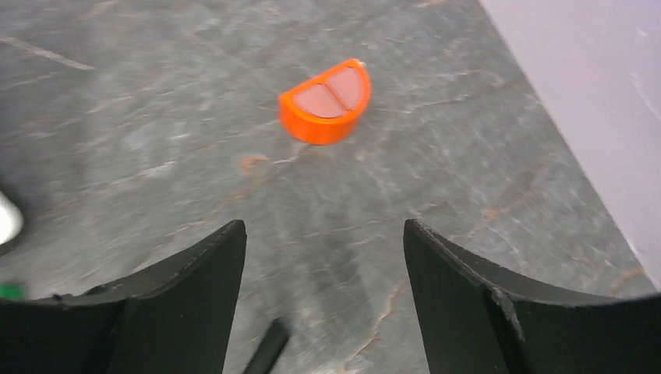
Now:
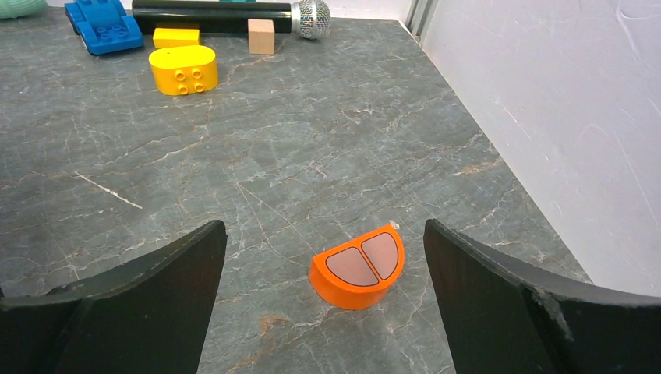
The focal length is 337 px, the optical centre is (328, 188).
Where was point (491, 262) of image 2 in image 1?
on the gripper
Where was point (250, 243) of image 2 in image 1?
[216, 94]
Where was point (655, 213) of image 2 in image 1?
[608, 24]
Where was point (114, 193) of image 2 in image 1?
[55, 55]
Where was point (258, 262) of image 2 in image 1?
[227, 112]
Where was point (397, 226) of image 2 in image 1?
[362, 63]
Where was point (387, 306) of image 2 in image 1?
[356, 139]
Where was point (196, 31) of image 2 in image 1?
out of view
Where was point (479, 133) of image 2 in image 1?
out of view
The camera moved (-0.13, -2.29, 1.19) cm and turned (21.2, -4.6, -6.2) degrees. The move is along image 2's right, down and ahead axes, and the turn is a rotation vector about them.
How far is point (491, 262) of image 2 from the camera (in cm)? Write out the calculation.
In image 1: it moves with the camera, so can't triangulate
Depth by eye: about 9.5 cm
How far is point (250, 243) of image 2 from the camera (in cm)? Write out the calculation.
In image 1: (216, 94)
Lens distortion: small
Corrected for the turn = (216, 94) rotated by (-21.2, 4.6, 6.2) degrees = (253, 212)
Shift in y = 212 - 243 = -31 px
Pixels from centre = 212 - 188 = 24 px
Depth = (focal length * move down - pixels from centre * move ahead) / shift = (337 * (-2.29) - 24 * 1.19) / (-31) = (-771.73 - 28.56) / (-31) = -800.29 / (-31) = 25.8 cm
